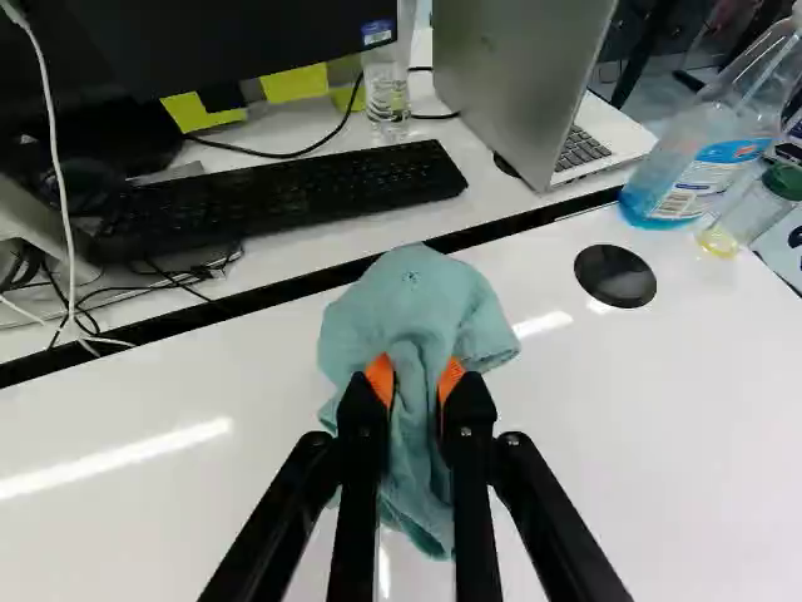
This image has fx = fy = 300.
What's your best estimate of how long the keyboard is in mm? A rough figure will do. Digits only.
434
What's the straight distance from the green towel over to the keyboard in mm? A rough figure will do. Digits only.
295
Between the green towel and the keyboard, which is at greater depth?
keyboard
